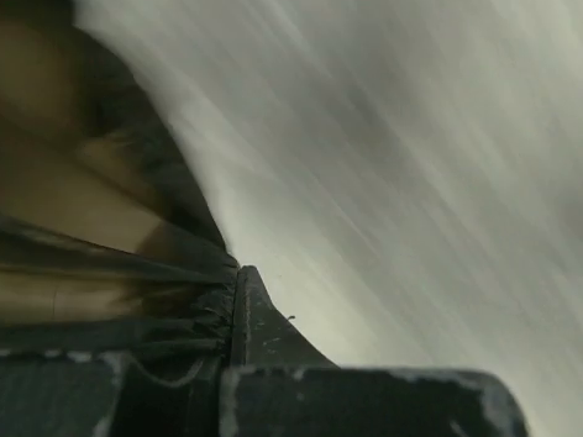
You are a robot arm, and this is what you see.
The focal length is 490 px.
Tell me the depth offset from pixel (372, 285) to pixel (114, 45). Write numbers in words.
nine centimetres
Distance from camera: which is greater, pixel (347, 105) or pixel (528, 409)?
pixel (347, 105)
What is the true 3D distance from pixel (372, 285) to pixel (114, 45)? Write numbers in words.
twenty-nine centimetres
